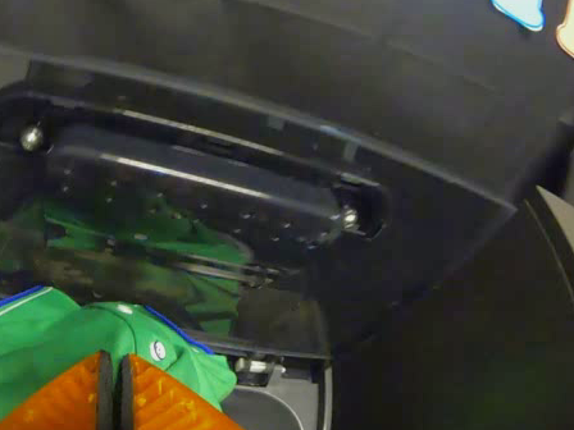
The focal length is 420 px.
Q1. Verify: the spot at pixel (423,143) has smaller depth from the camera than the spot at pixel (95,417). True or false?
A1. false

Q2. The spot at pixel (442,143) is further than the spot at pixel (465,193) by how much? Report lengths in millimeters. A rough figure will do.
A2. approx. 619 mm

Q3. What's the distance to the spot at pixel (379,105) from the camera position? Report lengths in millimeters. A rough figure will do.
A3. approx. 758 mm

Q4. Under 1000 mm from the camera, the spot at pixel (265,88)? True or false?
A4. true

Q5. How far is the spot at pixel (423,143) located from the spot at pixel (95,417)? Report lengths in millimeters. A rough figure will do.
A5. approx. 856 mm

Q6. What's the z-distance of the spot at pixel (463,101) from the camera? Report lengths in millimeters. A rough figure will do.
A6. approx. 795 mm

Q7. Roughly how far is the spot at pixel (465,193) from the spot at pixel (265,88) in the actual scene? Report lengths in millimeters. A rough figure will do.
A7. approx. 520 mm

